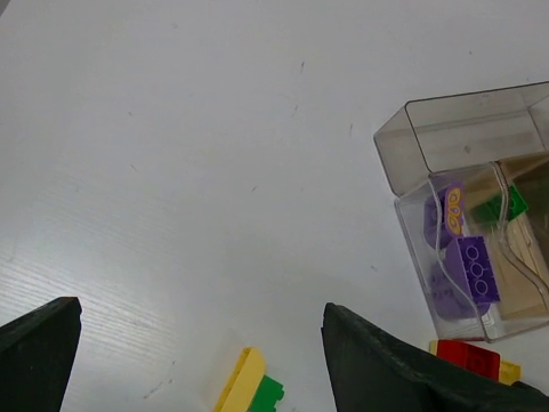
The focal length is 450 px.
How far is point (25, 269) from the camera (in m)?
0.381
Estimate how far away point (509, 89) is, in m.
0.461
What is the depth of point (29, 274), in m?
0.380
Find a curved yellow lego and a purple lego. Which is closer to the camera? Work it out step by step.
Curved yellow lego: at (235, 398), depth ≈ 36.1 cm
Purple lego: at (449, 213), depth ≈ 43.9 cm
Compare the depths: 36.1 < 43.9
Answer: curved yellow lego
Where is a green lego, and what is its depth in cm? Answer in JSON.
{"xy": [271, 393], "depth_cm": 37.0}
